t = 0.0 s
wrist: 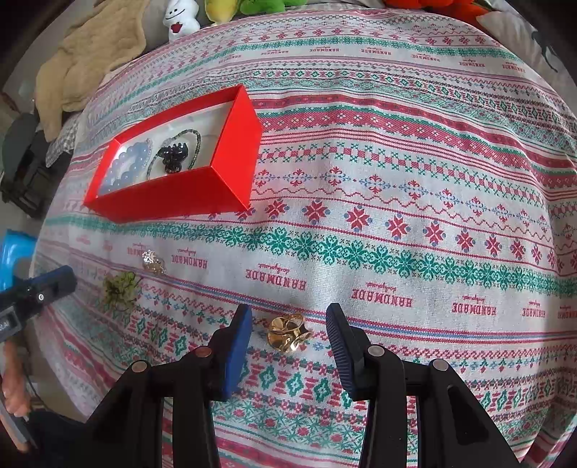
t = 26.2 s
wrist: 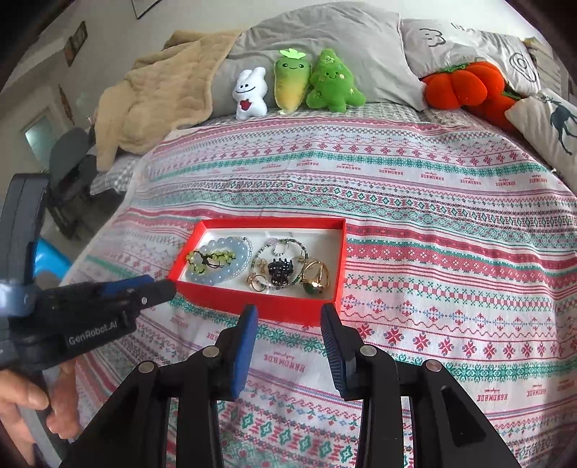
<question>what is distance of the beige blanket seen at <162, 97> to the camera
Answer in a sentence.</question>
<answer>It's roughly 65.7 cm from the lens.</answer>
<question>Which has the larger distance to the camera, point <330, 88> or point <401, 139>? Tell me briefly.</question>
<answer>Probably point <330, 88>.</answer>
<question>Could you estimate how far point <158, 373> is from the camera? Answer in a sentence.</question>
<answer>It's about 6.2 cm away.</answer>
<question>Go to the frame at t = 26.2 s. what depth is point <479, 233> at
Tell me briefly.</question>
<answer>Roughly 21.1 cm.</answer>
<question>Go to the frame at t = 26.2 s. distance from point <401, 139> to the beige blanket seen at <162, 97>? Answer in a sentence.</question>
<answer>I get 93.3 cm.</answer>
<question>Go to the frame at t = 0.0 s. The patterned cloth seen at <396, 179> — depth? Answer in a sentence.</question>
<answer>I'd estimate 14.1 cm.</answer>
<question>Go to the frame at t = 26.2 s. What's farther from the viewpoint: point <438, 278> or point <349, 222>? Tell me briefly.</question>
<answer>point <349, 222></answer>
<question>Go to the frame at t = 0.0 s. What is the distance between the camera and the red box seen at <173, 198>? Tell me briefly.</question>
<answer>Close to 14.5 cm.</answer>
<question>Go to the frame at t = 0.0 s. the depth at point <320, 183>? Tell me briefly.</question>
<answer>15.1 cm or so.</answer>
